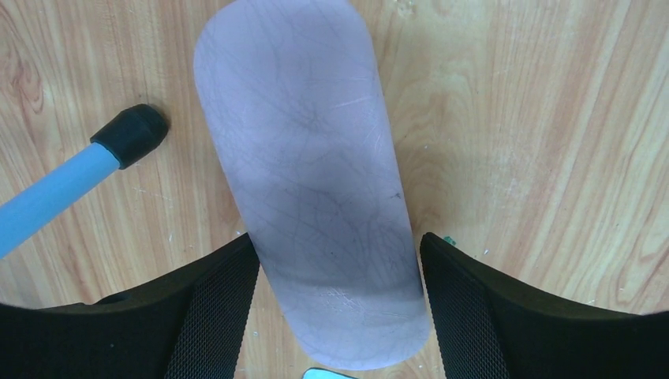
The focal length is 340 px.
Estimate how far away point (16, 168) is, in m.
0.180
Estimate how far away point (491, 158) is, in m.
0.137
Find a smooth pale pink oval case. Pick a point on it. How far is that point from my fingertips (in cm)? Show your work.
Where the fingertips would meet: pixel (338, 235), depth ~ 14.9 cm
Smooth pale pink oval case: pixel (289, 84), depth ~ 10.4 cm
Ahead = object depth - fingertip depth = 10.4 - 14.9 = -4.5 cm
Right of the fingertips ~ -1.5 cm
Down from the fingertips ~ -5.1 cm
Distance = sqrt(ahead**2 + right**2 + down**2) = sqrt((-4.5)**2 + (-1.5)**2 + (-5.1)**2) = 7.0 cm
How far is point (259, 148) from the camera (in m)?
0.111
